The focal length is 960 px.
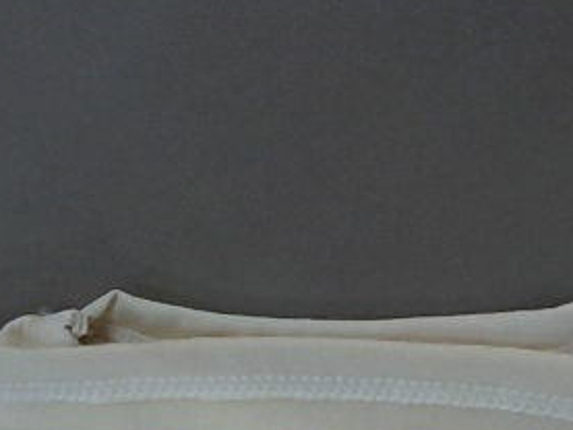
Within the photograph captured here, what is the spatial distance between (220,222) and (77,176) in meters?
0.044

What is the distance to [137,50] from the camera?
0.889 feet

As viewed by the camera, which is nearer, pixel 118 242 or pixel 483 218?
pixel 483 218

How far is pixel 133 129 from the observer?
0.275 metres

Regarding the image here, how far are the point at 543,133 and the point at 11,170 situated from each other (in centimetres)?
15.3

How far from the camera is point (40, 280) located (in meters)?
0.289

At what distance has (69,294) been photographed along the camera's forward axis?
0.288m

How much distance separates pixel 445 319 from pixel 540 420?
37 mm

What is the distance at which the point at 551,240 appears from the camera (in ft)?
0.840

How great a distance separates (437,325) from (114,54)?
0.388ft

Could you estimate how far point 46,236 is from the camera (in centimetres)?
28.6

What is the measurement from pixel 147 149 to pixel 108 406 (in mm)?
78

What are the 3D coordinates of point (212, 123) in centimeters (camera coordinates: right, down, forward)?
(-2.1, -2.6, 27.0)

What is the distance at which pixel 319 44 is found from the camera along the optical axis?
260 mm

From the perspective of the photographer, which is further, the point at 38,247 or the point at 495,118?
the point at 38,247

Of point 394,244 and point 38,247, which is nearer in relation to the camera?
point 394,244

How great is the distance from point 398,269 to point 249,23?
8.0 cm

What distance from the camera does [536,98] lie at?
9.86 inches

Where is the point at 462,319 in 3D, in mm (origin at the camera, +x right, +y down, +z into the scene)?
(48, 29, 260)

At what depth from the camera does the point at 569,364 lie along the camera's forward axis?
0.826 feet

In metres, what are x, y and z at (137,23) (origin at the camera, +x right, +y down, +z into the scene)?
(-0.042, -0.054, 0.270)
